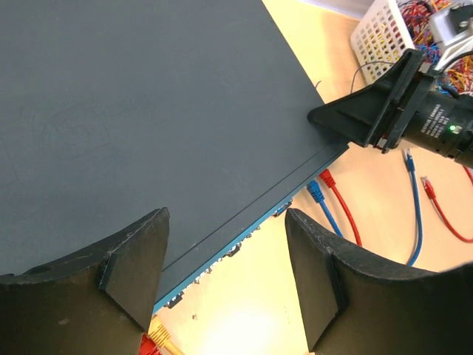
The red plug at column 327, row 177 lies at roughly 37.2 cm from the camera.
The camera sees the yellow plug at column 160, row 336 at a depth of 21.0 cm.
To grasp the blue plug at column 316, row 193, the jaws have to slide right.
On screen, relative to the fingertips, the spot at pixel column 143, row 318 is lower.
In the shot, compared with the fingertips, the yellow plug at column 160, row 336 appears lower.
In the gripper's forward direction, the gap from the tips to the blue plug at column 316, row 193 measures 12.1 cm.
